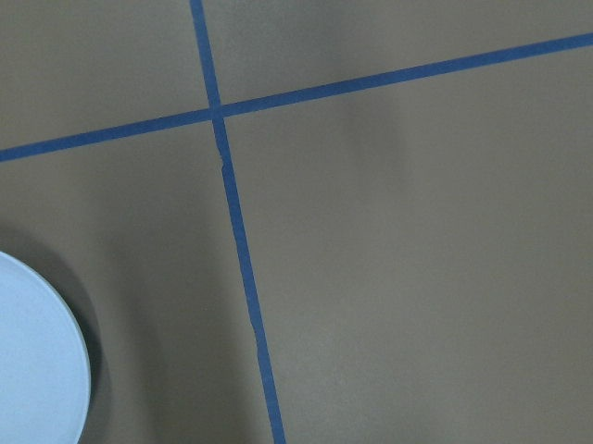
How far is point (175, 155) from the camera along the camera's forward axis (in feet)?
1.182

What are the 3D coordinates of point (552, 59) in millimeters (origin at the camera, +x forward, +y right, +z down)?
(354, 212, -134)

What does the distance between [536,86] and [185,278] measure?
1.098 ft

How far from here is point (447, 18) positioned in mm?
354

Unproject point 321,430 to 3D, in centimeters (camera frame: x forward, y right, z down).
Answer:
(36.6, 2.0, 18.0)

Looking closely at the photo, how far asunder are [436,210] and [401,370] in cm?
13.9

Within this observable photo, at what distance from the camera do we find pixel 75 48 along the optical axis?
0.358m

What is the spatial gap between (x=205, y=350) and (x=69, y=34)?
0.290 m

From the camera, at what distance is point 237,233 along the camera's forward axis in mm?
362

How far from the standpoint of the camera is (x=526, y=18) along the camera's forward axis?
35.4 cm

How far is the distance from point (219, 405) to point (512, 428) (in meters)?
0.251

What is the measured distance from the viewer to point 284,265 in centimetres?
36.2

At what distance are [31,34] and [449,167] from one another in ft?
1.210

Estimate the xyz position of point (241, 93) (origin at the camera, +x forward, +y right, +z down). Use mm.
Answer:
(358, -47, -106)

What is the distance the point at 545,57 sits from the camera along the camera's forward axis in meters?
0.354

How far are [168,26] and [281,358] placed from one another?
295mm

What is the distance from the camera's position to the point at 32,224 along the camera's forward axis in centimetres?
36.4

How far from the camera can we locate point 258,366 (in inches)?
14.37
